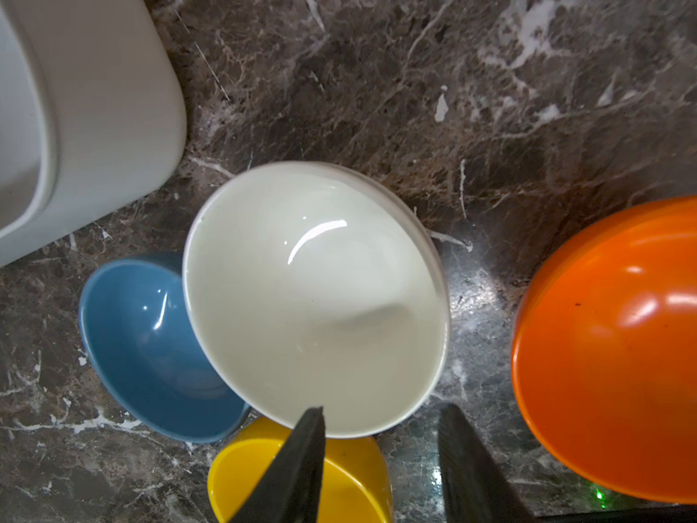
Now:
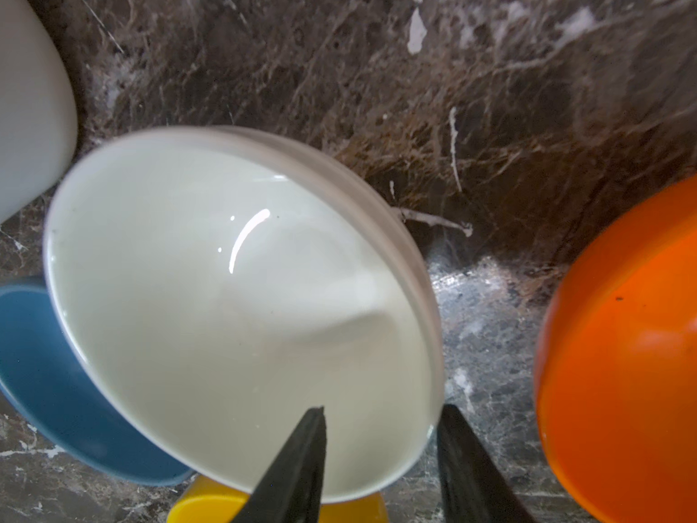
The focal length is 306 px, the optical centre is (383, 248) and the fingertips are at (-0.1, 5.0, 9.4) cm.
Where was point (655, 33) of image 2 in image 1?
[598, 124]
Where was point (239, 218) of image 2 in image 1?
[309, 221]
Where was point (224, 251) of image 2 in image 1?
[288, 244]
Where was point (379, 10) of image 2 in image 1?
[417, 92]
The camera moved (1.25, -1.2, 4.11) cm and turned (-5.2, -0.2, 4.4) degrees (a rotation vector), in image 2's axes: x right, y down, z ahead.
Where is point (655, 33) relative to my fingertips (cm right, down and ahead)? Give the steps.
Same point in image 1: (598, 124)
Lens distortion: small
With the camera's turn undone = (598, 124) rotated by (5.2, 0.2, -4.4) degrees = (598, 73)
Disparity in x = 598 - 655 = -57 px
Pixels from centre = 598 - 383 = 215 px
Depth = (focal length * move right - pixels from centre * move ahead) / disparity = (306 * 1.25 - 215 * 4.11) / (-57) = (382.5 - 883.65) / (-57) = -501.15 / (-57) = 8.8 cm
Right of the camera ≈ 7.9 cm
Down from the camera ≈ -5.8 cm
From the fingertips = (right, down, depth) - fingertips = (7.9, -5.8, 8.8) - (-0.1, 5.0, 9.4) = (8.0, -10.8, -0.6) cm
Between the fingers? no
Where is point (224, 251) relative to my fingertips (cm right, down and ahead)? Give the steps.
Same point in image 1: (288, 244)
Lens distortion: small
With the camera's turn undone = (288, 244) rotated by (5.2, 0.2, -4.4) degrees = (288, 223)
Disparity in x = 288 - 224 = 64 px
Pixels from centre = 288 - 383 = -95 px
Depth = (focal length * move right - pixels from centre * move ahead) / disparity = (306 * 1.25 - (-95) * 4.11) / 64 = (382.5 - (-390.45)) / 64 = 772.95 / 64 = 12.1 cm
Right of the camera = (x - centre x) * depth / focal length = (224 - 383) * 12.1 / 306 = -6.3 cm
Down from the camera = (y - centre y) * depth / focal length = (251 - 248) * 12.1 / 306 = 0.1 cm
From the fingertips = (right, down, depth) - fingertips = (-6.3, 0.1, 12.1) - (-0.1, 5.0, 9.4) = (-6.2, -4.9, 2.7) cm
Between the fingers? no
